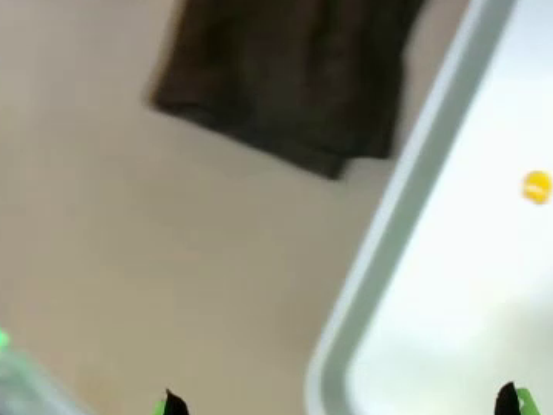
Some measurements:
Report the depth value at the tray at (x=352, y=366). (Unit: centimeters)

The depth is 31.2cm.

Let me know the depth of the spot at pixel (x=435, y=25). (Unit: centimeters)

Roughly 30.1cm.

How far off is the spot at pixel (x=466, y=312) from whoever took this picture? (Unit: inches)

The spot at pixel (x=466, y=312) sits about 11.4in away.

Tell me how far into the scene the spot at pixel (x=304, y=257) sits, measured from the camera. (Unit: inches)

Around 13.2in.

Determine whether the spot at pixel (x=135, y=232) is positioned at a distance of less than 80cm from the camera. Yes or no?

yes

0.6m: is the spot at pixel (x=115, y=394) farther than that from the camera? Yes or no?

no

